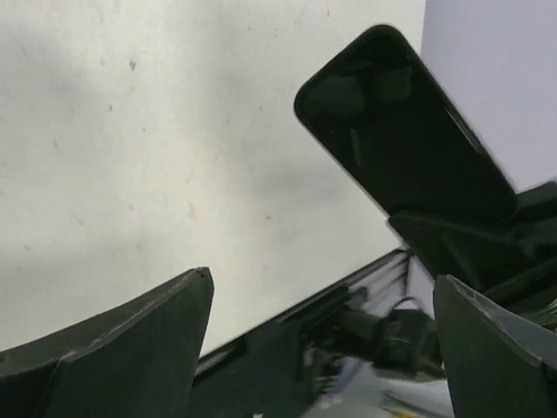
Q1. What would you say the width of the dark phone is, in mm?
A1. roughly 72 mm

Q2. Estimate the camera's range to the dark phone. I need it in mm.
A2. roughly 250 mm

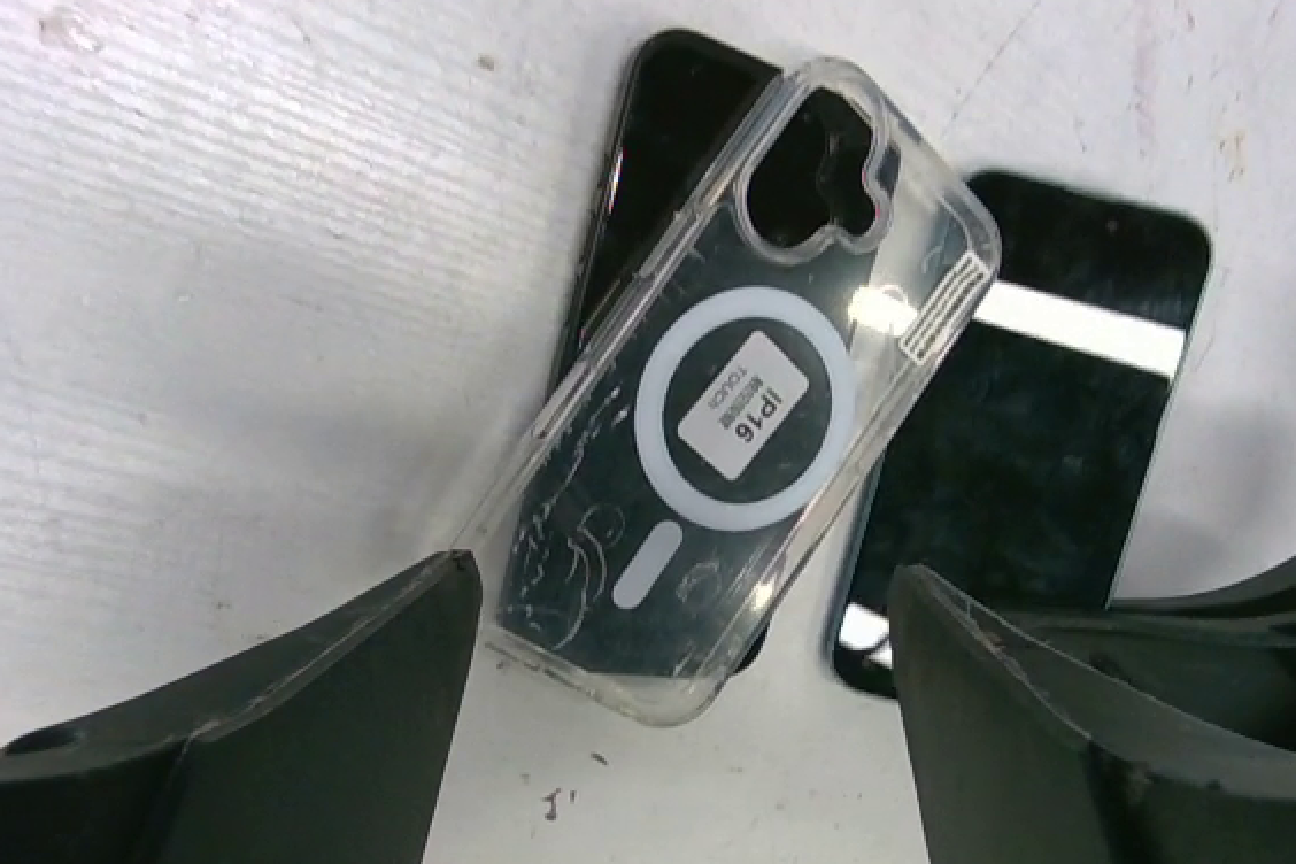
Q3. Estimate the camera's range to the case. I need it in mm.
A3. roughly 207 mm

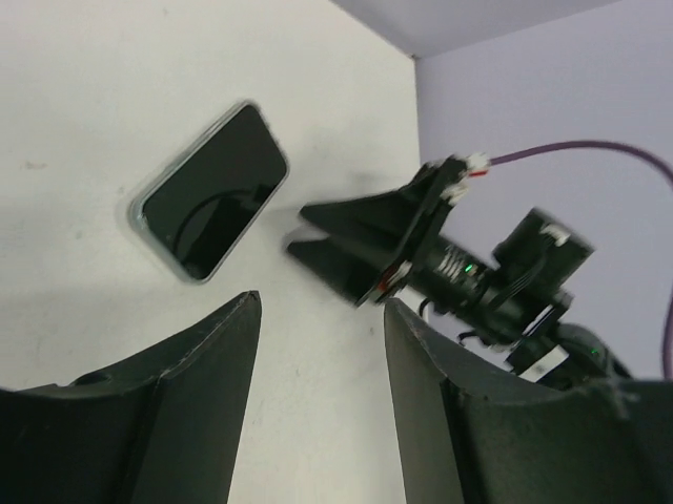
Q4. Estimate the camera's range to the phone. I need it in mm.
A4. roughly 304 mm

